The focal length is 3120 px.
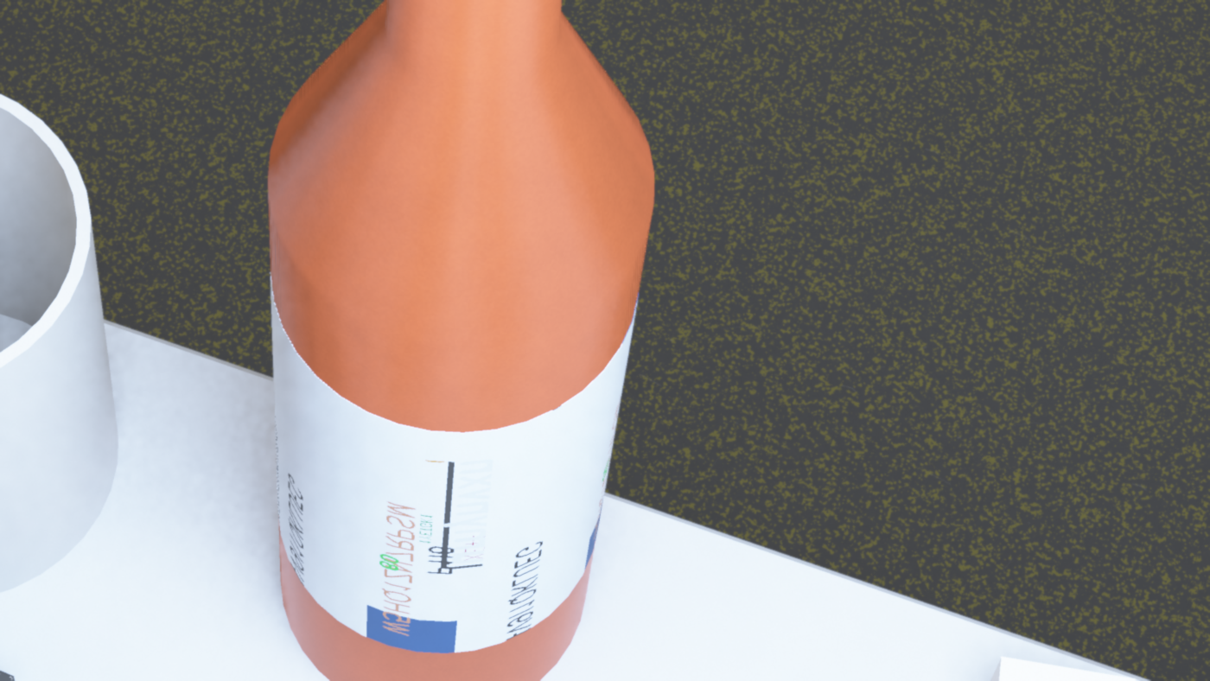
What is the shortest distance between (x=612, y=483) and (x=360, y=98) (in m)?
1.08

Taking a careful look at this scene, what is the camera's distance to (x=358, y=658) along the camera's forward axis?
2.412ft

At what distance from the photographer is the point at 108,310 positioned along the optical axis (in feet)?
5.51

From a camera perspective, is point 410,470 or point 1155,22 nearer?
point 410,470

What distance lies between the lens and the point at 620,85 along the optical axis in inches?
69.89

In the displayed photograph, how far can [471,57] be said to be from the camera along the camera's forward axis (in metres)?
0.55

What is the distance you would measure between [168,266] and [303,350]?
108.3 cm

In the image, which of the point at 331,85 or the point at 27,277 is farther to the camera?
the point at 27,277

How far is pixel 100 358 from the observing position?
73.1 cm

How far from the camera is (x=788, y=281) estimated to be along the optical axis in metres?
1.72

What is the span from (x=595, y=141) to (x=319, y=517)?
0.14 m

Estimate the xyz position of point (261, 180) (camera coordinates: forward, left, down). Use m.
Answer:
(1.726, 0.190, -0.089)

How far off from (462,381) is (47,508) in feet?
0.57

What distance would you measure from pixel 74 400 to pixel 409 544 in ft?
0.32

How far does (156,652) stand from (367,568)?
93mm

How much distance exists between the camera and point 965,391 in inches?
66.72

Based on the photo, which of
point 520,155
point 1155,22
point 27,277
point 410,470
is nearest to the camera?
point 520,155

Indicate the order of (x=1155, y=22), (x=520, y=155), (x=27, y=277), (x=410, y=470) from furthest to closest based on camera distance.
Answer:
(x=1155, y=22), (x=27, y=277), (x=410, y=470), (x=520, y=155)

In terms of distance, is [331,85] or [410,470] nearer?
[331,85]

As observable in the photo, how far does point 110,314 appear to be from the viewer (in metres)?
1.68

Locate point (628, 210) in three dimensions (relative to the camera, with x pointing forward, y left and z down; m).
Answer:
(0.602, -0.005, -0.025)

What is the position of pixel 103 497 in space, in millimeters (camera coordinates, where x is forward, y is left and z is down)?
(774, 124, 39)

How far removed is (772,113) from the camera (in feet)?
5.82
